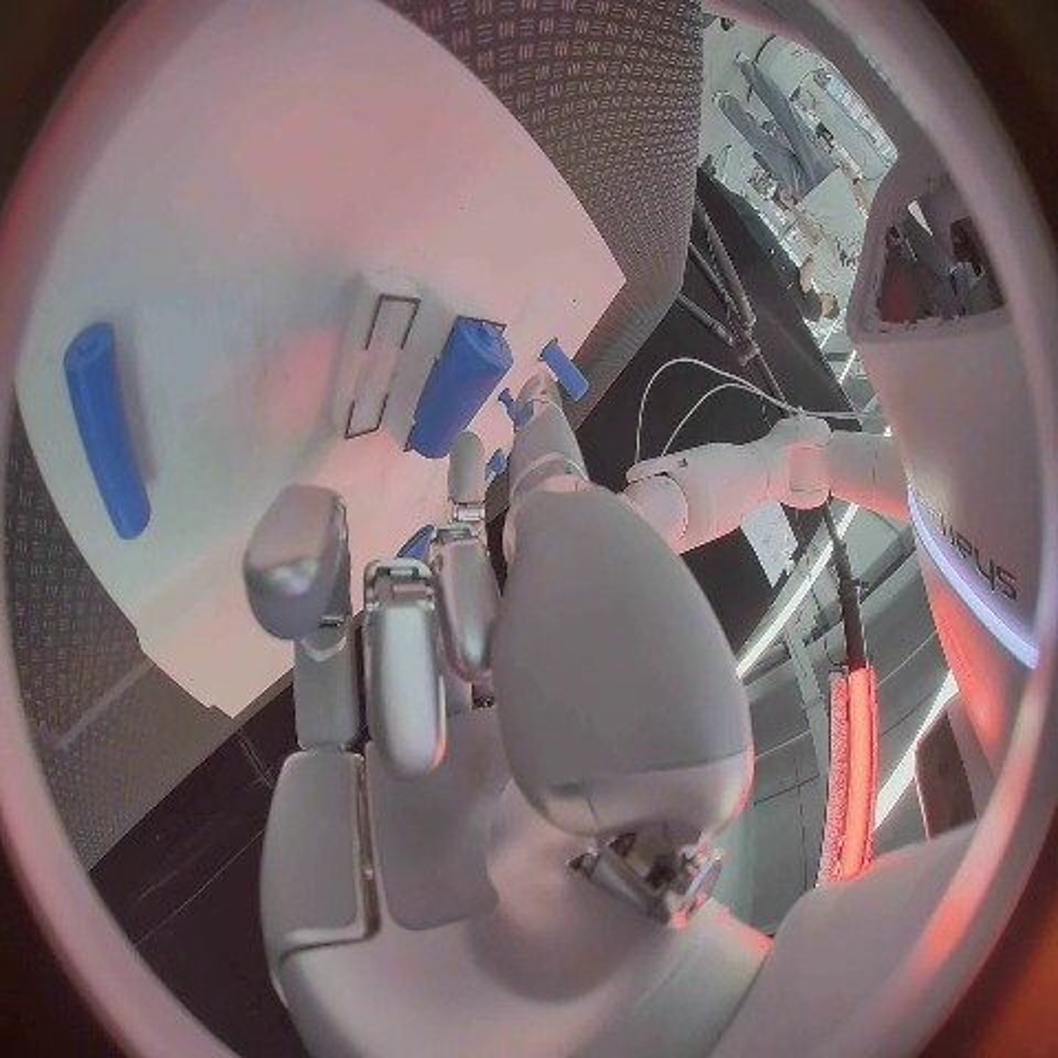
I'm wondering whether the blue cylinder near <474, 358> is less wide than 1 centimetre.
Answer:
No
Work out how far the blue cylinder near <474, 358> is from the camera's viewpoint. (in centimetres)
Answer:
11.5
